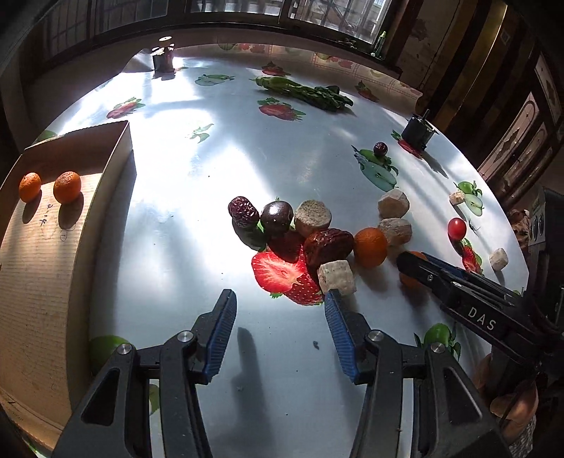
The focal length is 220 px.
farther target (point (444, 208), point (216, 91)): point (216, 91)
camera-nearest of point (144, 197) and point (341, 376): point (341, 376)
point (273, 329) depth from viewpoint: 132 mm
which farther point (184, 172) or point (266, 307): point (184, 172)
